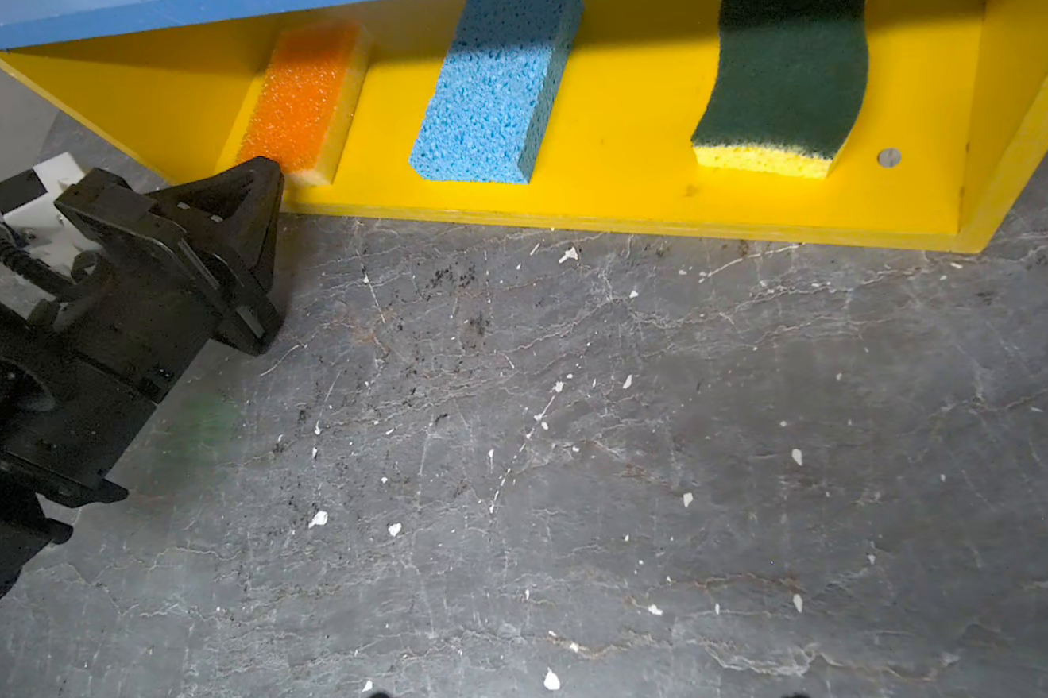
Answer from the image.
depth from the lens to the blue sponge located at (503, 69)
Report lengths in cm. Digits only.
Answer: 31
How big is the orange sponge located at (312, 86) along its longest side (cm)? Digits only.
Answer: 11
